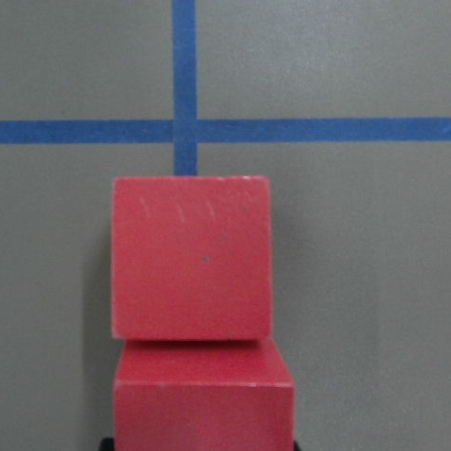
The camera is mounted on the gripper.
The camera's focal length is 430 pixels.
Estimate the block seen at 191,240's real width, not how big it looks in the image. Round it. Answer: Looks like 0.05 metres.
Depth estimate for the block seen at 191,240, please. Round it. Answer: About 0.14 metres.
